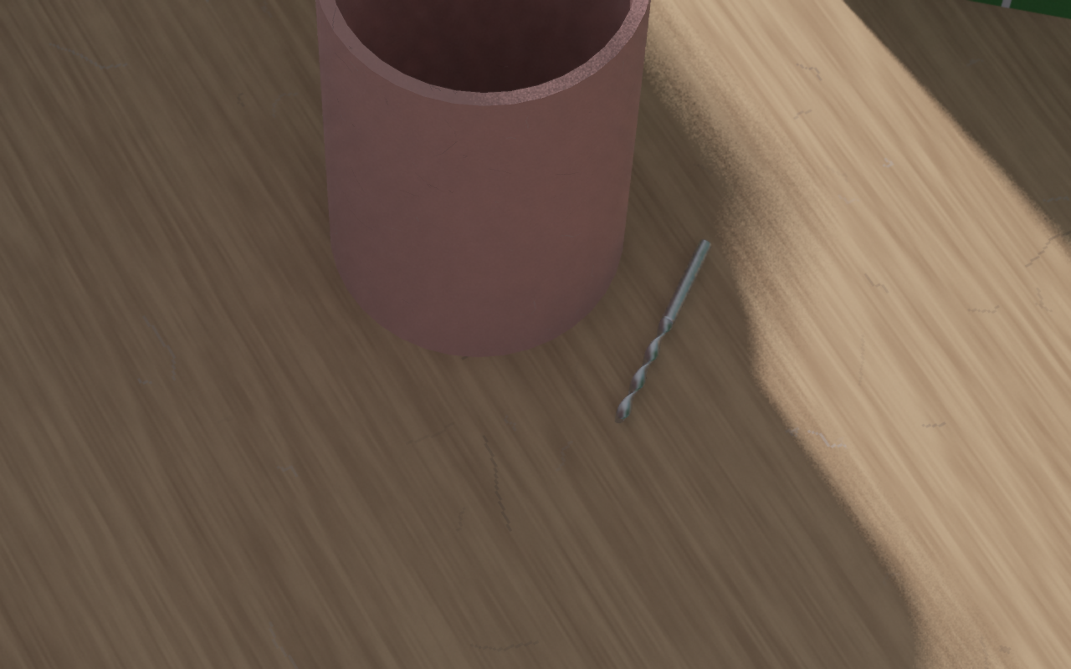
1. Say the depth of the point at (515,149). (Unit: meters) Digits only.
0.574
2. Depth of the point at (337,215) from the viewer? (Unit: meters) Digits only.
0.634
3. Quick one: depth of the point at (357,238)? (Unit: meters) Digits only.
0.628
